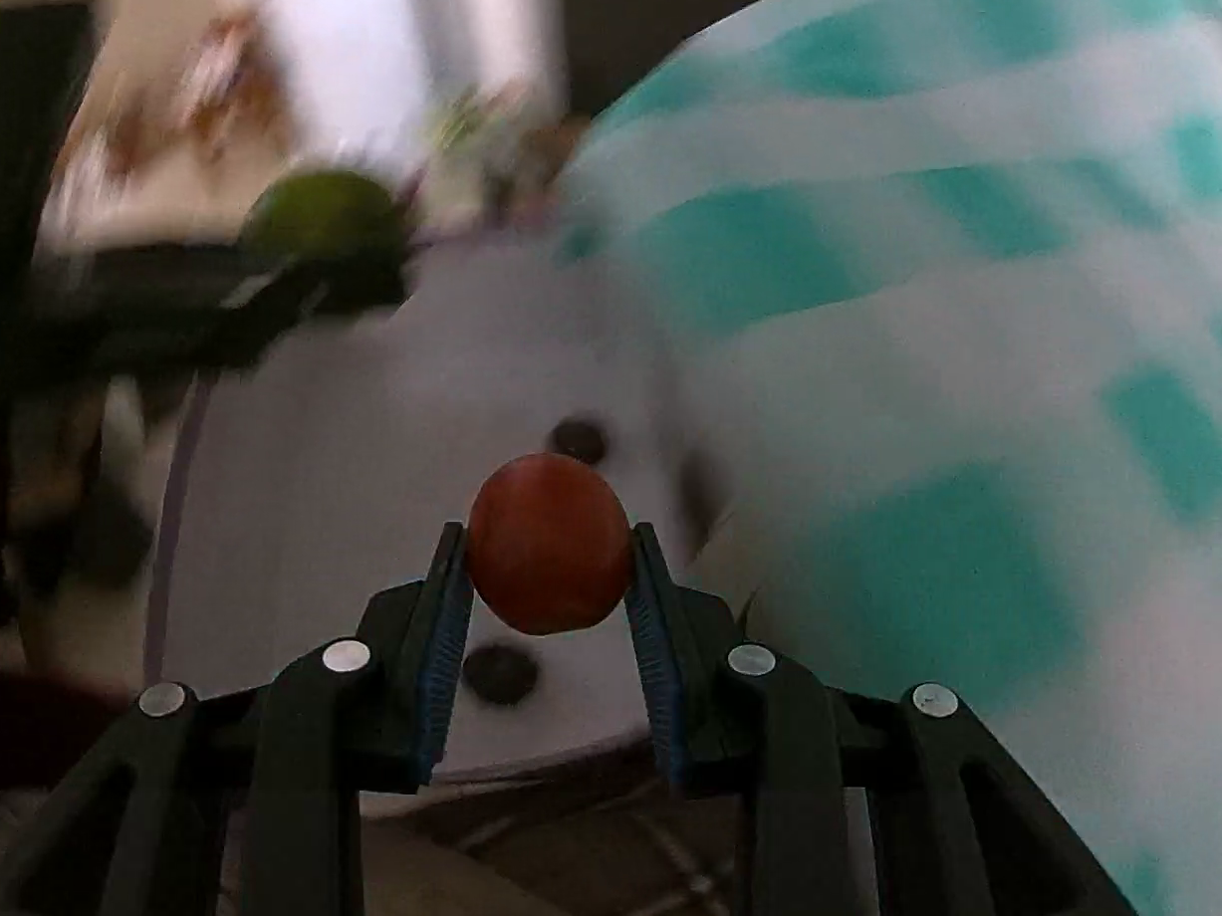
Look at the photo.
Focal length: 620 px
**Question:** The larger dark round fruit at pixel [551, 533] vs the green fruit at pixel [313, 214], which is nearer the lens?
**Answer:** larger dark round fruit

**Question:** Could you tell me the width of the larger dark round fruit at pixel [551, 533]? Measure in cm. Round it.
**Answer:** 3

